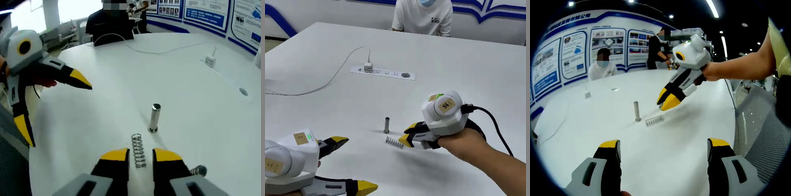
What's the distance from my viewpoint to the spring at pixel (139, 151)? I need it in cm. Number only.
16.3
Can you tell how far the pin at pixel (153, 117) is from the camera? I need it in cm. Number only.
16.0
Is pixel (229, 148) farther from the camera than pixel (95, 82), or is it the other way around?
pixel (95, 82)
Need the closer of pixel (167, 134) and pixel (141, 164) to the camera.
pixel (141, 164)
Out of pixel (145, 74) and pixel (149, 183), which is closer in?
pixel (149, 183)
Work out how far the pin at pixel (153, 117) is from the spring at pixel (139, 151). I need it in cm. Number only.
5.8
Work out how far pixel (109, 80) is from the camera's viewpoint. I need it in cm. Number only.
30.3
